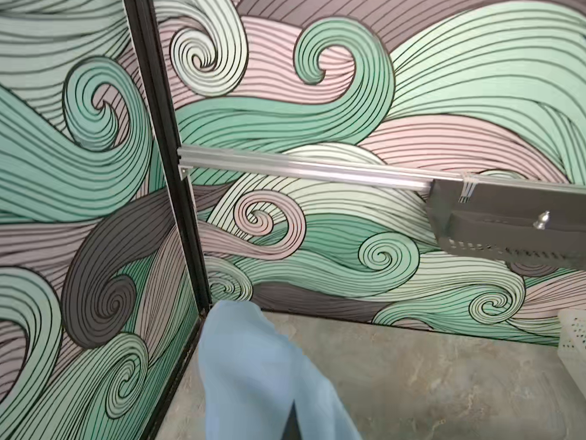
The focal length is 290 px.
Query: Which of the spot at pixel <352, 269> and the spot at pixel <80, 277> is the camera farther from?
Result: spot at pixel <352, 269>
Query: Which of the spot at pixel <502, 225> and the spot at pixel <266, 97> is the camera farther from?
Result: spot at pixel <266, 97>
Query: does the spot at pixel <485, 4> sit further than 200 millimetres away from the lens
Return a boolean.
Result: True
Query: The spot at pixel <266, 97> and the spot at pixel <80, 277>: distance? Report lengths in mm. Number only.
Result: 380
